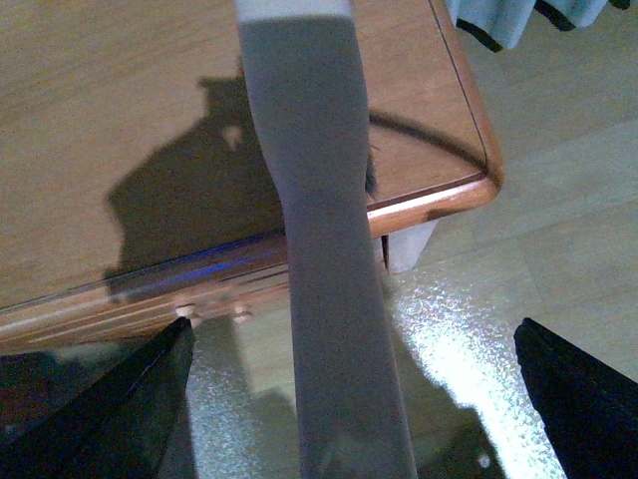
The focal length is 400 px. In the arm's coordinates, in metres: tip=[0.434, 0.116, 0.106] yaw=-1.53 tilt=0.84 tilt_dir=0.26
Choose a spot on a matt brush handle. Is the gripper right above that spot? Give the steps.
Matt brush handle: pixel (319, 249)
Where the gripper would land: (350, 333)
Offset right in the picture: about -0.007 m
Offset up in the picture: about 0.020 m
Picture right, in the arm's axes = (cos(yaw), sin(yaw)) = (cos(-1.53), sin(-1.53)) = (0.041, -0.999)
Picture up, in the arm's axes = (-sin(yaw), cos(yaw)) = (0.999, 0.041)
Move = offset right * picture right + offset up * picture up = -0.007 * (0.041, -0.999) + 0.020 * (0.999, 0.041) = (0.020, 0.008) m
Goal = tip + move = (0.434, 0.116) + (0.020, 0.008) = (0.454, 0.124) m
Distance to move = sqrt(0.020^2 + 0.008^2) = 0.022 m
Lined up (within 0.02 m)? 0.022 >= 0.02, so no
